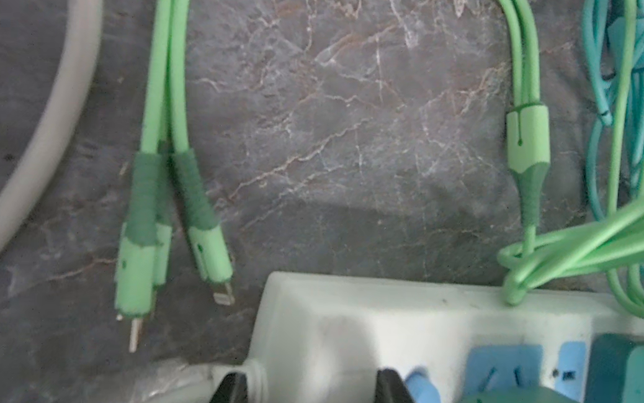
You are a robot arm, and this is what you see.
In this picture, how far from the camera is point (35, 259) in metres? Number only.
0.089

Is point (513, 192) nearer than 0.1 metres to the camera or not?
no

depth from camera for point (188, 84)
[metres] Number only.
0.100

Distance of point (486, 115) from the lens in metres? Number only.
0.154

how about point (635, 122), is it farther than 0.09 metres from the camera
yes

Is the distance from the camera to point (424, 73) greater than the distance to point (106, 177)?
yes

